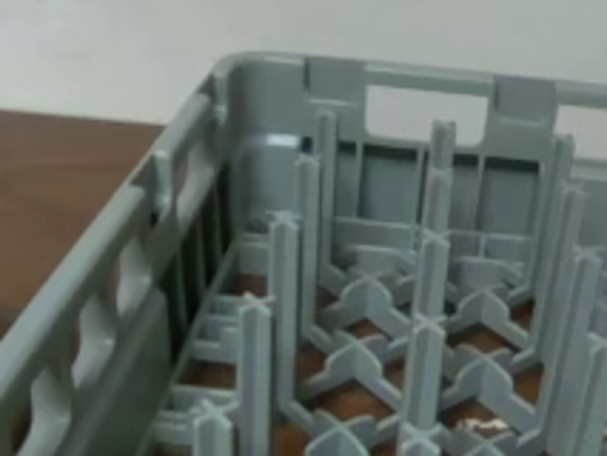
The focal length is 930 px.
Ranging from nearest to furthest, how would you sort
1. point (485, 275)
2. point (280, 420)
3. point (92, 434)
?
point (92, 434) → point (280, 420) → point (485, 275)

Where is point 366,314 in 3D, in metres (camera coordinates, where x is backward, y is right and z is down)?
(-0.424, 0.030, 0.040)

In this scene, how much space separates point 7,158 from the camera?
22.87 inches

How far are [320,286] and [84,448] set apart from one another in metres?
0.185

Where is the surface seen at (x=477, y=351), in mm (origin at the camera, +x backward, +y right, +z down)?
(-376, 73, 51)

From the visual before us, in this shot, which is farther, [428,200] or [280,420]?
[428,200]

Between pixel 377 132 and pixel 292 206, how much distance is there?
58 mm

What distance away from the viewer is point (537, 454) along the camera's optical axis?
0.342 m

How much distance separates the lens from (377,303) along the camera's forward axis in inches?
16.49

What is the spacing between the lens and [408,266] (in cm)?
45.2

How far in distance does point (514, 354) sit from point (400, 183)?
12.1cm

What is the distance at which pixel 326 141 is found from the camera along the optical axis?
0.471 meters

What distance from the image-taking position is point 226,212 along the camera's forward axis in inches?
17.88

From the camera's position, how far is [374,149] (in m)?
0.477

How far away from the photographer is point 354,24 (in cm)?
58.3

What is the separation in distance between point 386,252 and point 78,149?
23.6 centimetres

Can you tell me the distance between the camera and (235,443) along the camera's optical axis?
23.5cm

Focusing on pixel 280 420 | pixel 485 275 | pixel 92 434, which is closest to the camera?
pixel 92 434

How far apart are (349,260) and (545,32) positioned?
214 mm

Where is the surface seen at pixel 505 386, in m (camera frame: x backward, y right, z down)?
(-0.362, 0.082, 0.063)

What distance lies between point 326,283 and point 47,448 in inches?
8.02

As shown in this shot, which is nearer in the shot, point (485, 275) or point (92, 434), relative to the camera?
point (92, 434)
